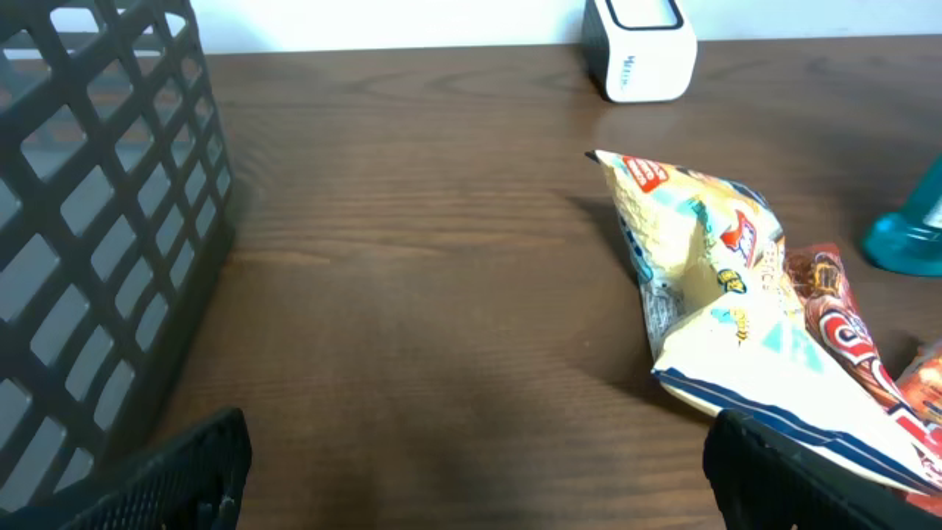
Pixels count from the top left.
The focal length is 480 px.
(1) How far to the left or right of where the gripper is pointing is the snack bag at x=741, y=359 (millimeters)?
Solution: 103 mm to the right to line up with the snack bag at x=741, y=359.
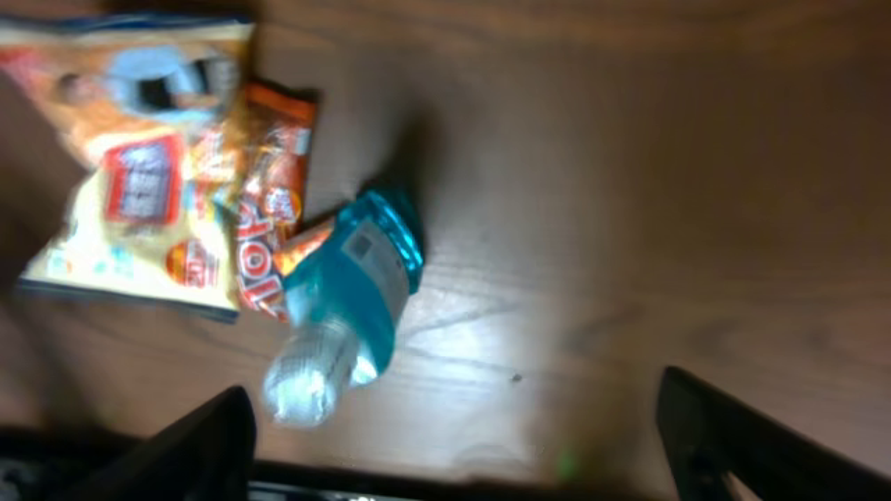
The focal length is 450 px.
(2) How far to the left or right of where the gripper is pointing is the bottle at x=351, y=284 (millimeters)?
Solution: 46 mm to the left to line up with the bottle at x=351, y=284.
